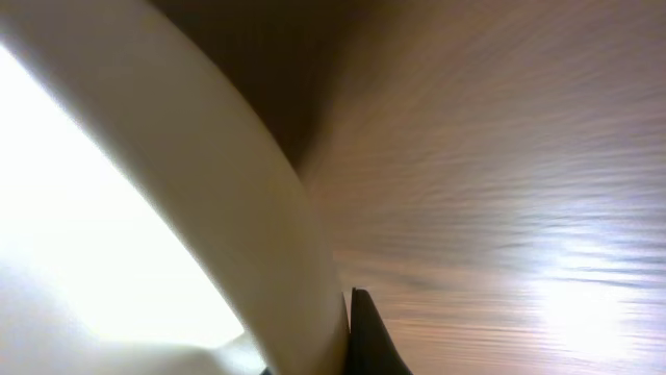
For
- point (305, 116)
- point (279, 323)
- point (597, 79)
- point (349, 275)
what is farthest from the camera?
point (349, 275)

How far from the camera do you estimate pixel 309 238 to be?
74mm

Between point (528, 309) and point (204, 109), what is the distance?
0.454ft

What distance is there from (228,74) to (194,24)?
2.2cm

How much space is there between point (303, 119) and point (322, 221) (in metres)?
0.044

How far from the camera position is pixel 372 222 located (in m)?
0.138

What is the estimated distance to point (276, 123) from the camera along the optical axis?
0.133 metres

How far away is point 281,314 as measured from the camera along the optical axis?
61mm

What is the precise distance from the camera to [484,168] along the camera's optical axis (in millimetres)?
116

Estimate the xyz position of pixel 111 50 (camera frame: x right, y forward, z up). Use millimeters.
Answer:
(-37, 56, 23)

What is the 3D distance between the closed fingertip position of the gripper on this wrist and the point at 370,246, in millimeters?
52

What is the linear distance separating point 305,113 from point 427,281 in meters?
0.085

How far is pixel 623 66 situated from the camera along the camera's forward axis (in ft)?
0.304

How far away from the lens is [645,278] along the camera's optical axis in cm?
11.4

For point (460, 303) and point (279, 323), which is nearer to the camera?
point (279, 323)

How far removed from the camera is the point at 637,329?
0.122m

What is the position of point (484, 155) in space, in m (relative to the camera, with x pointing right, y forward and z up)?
(0.052, 0.114, 0.010)

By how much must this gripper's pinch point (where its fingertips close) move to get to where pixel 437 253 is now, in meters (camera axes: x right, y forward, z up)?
(0.043, 0.040, 0.008)

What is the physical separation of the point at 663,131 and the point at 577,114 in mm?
22

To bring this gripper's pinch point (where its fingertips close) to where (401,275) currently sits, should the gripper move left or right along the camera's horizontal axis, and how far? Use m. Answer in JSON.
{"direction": "right", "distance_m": 0.031}

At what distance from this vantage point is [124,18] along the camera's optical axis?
6.2 centimetres

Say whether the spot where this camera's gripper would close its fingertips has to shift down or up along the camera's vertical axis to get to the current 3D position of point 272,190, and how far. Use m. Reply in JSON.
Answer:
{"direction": "up", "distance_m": 0.034}

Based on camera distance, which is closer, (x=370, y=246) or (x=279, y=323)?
(x=279, y=323)

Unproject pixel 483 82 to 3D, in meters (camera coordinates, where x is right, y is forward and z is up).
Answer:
(0.048, 0.105, 0.032)

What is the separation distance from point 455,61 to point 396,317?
0.363 feet

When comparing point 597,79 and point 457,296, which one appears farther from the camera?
point 457,296

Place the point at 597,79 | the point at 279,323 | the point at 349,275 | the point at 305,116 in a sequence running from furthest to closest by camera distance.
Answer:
the point at 349,275, the point at 305,116, the point at 597,79, the point at 279,323
